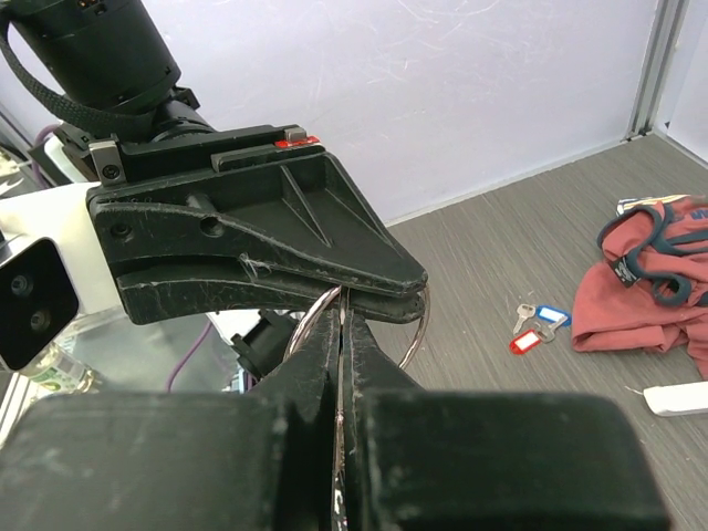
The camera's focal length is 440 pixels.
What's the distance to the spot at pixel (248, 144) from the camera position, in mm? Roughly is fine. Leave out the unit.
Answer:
190
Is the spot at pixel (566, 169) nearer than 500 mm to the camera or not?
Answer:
nope
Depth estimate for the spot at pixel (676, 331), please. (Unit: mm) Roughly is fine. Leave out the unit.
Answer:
531
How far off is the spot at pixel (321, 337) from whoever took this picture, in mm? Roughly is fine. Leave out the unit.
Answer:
116
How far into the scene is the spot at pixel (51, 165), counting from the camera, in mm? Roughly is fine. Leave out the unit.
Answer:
440
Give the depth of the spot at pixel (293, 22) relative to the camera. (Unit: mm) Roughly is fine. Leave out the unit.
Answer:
611
